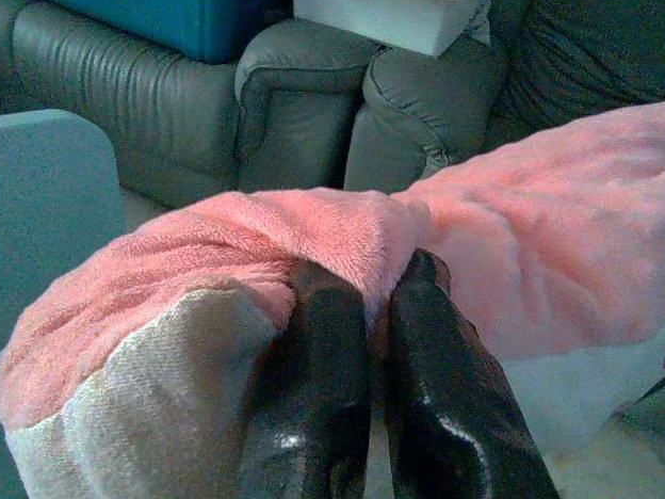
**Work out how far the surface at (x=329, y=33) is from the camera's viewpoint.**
776 mm

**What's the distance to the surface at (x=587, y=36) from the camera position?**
960 mm

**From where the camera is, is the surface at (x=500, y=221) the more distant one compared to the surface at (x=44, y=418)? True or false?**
true

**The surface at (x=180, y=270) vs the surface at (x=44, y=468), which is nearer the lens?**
the surface at (x=44, y=468)

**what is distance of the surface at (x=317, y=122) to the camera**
811 mm

